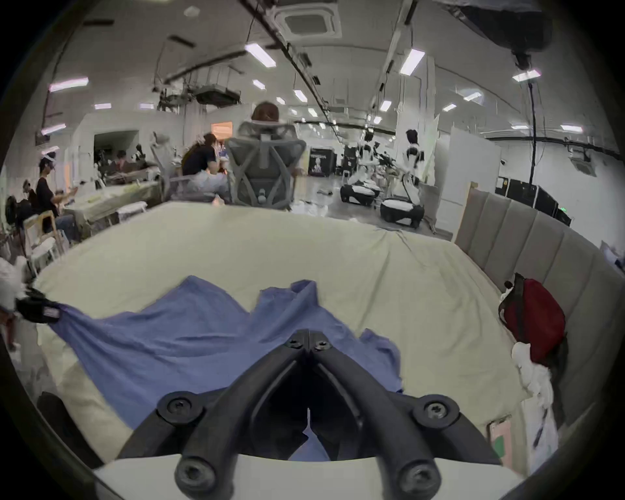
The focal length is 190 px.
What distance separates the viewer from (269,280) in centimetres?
45.9

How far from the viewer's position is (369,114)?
5951 millimetres

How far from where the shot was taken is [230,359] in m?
0.25

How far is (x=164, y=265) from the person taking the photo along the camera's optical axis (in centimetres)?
44.5

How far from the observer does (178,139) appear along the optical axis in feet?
16.77

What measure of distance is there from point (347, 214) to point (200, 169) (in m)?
2.16

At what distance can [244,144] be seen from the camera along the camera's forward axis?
93.5 cm

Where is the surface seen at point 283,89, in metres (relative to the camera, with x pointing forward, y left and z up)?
(5.241, 1.127, 6.136)

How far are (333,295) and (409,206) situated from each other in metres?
2.67

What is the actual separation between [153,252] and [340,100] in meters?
8.42

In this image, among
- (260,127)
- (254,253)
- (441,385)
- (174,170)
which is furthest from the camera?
(174,170)

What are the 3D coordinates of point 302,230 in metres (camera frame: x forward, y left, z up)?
(0.791, 0.045, 0.086)

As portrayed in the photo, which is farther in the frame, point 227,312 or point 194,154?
point 194,154

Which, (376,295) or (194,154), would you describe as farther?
(194,154)

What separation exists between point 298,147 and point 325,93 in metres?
7.64

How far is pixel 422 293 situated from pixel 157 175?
3.30 meters

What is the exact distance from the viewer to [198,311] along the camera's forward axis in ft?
1.05

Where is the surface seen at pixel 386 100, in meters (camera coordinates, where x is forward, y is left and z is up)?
(4.715, -2.575, 5.190)

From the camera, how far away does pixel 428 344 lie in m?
0.31

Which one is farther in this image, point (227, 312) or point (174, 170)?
point (174, 170)

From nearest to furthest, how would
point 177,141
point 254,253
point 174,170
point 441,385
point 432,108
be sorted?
point 441,385 → point 254,253 → point 174,170 → point 432,108 → point 177,141

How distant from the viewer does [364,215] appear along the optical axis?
2.98m

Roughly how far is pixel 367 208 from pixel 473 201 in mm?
2763
